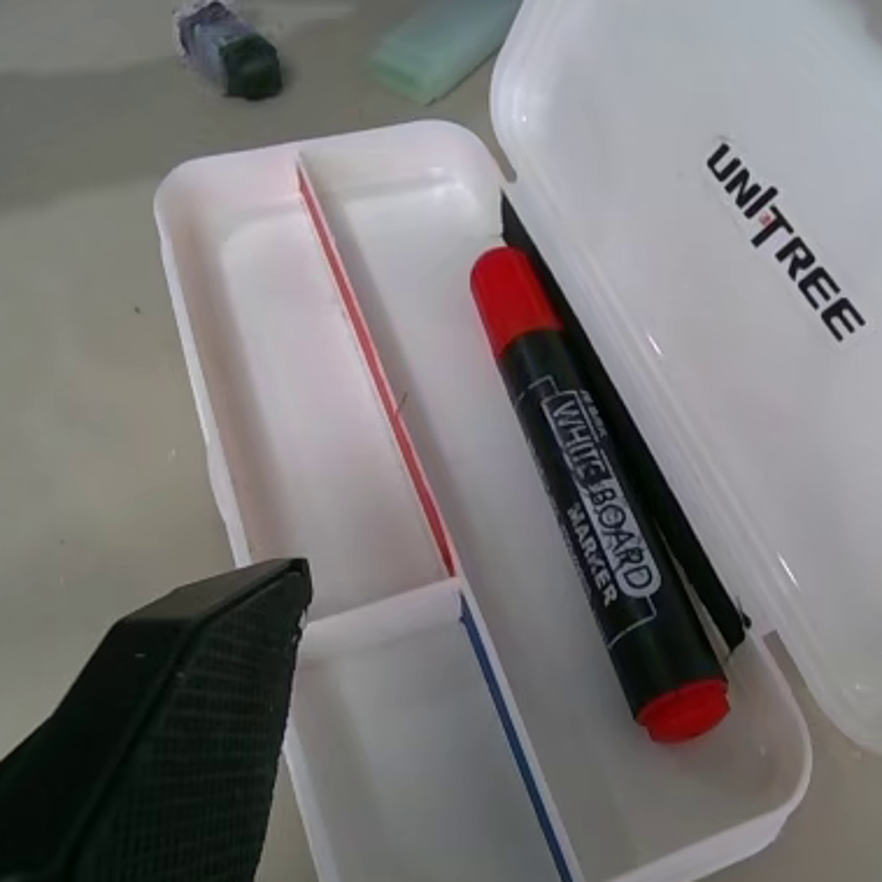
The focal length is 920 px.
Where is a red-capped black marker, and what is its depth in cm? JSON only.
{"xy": [673, 683], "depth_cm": 14.9}
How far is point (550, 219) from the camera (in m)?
0.205
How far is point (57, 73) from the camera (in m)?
0.260
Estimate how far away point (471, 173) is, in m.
0.227
